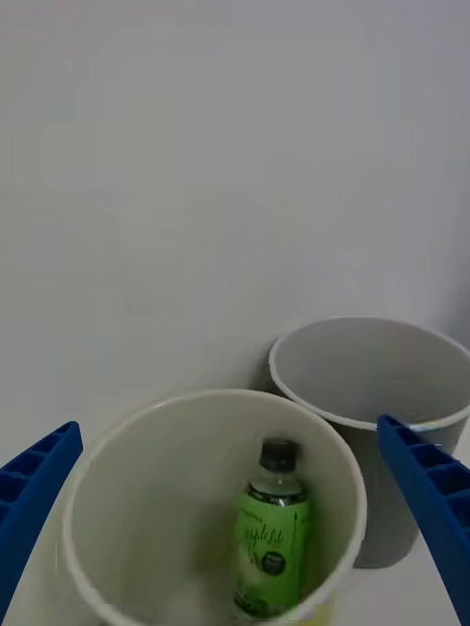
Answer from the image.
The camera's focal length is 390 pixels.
Question: Find the PET bottle. Give the pixel, then the depth in cm.
Answer: column 272, row 541, 31.8 cm

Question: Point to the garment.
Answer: I'd need a view that shows the garment, and this one doesn't.

Question: I'm wondering how far point column 359, row 370 is from point column 428, row 83.
Answer: 37.3 cm.

